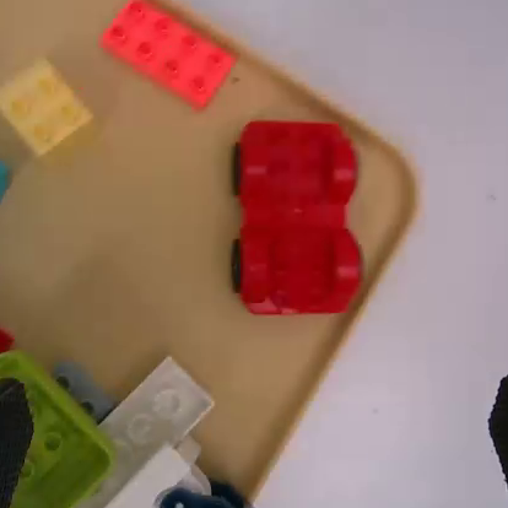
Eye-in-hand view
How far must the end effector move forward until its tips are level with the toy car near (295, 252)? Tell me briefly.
13.2 centimeters along the approach axis.
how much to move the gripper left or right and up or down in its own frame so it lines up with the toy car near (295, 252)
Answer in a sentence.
Go 1.6 centimeters to the right and 3.9 centimeters down.
